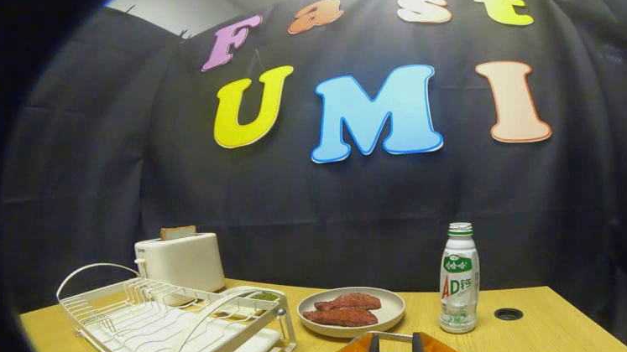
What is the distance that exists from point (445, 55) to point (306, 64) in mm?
421

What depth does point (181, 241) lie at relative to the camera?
1.876ft

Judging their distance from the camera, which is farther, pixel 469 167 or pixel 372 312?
pixel 469 167

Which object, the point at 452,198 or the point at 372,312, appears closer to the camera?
the point at 372,312

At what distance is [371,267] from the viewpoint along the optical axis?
624 mm

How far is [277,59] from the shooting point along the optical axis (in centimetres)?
90.1

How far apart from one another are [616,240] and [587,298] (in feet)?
0.68

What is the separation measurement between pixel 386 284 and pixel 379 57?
730 millimetres

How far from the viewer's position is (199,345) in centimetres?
31.1

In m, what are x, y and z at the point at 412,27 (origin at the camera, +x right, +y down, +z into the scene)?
(0.254, -0.572, 0.731)

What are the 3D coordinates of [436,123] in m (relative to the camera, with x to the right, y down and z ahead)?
(0.290, -0.160, 0.622)

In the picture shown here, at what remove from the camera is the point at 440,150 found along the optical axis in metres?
0.61

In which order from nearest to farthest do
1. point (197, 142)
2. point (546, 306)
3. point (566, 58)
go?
1. point (546, 306)
2. point (566, 58)
3. point (197, 142)

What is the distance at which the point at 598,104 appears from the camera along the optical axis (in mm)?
440

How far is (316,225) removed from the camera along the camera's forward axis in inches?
27.79

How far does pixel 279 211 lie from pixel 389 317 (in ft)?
1.47

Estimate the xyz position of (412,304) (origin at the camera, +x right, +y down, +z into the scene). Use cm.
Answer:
(19.1, 30.0, 47.4)

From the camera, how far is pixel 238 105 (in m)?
0.90

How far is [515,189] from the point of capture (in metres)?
0.51

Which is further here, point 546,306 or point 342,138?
point 342,138

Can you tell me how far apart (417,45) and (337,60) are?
245mm

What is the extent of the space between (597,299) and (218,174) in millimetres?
1214

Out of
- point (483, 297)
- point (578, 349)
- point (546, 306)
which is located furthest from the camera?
point (483, 297)
